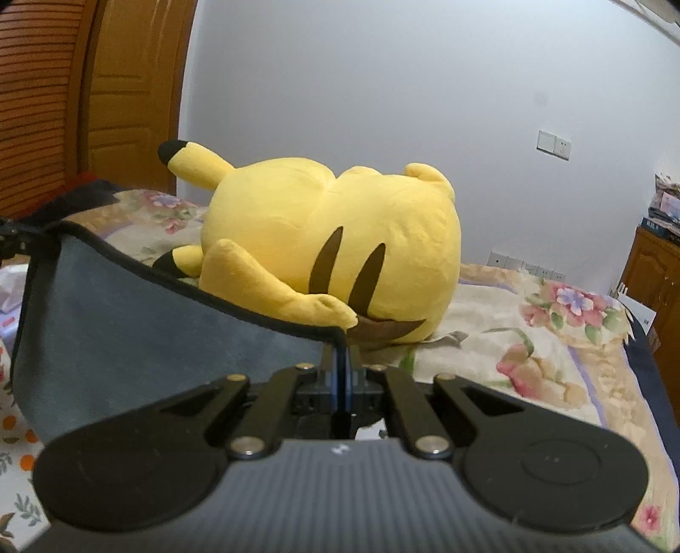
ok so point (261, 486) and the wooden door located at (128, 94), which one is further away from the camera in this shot Checking point (261, 486) against the wooden door located at (128, 94), the farther from the camera turns out to be the wooden door located at (128, 94).
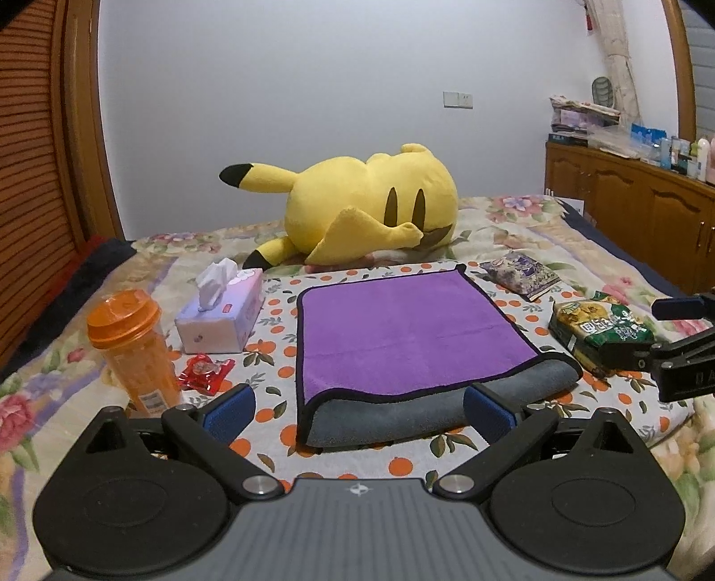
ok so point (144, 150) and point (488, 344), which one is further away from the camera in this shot Checking point (144, 150) against point (488, 344), the farther from the camera turns out to be point (144, 150).
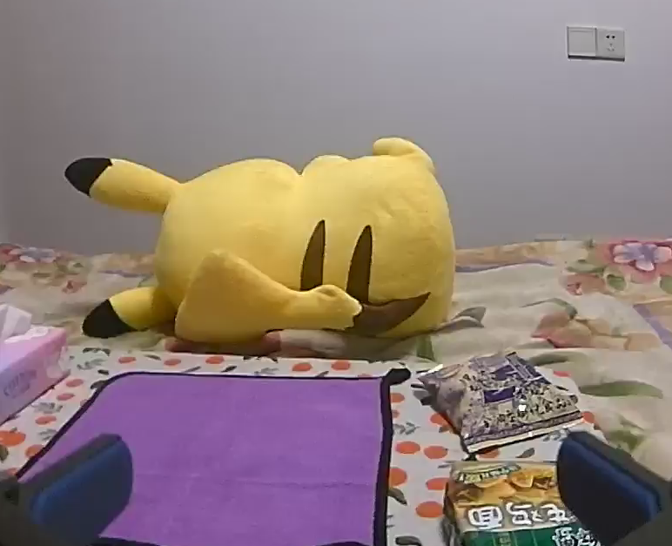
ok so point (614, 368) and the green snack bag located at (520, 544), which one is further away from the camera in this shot Checking point (614, 368) against the green snack bag located at (520, 544), the farther from the camera turns out to be point (614, 368).
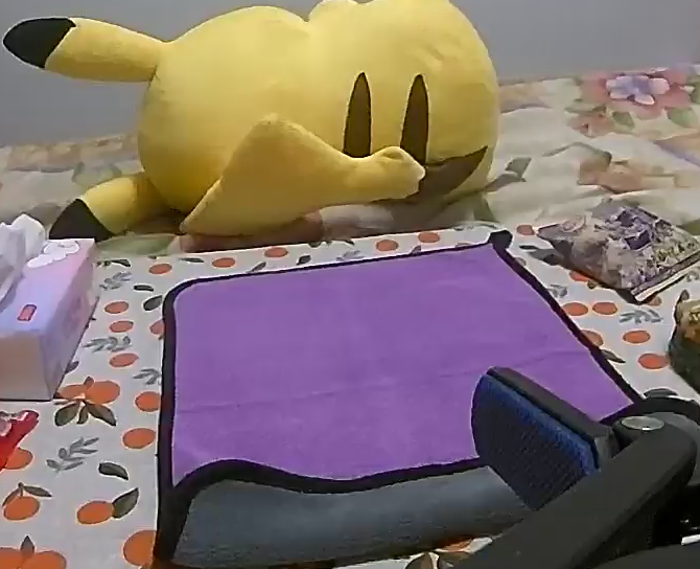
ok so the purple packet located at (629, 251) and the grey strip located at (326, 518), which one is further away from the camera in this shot Checking the purple packet located at (629, 251) against the grey strip located at (326, 518), the farther from the camera turns out to be the purple packet.
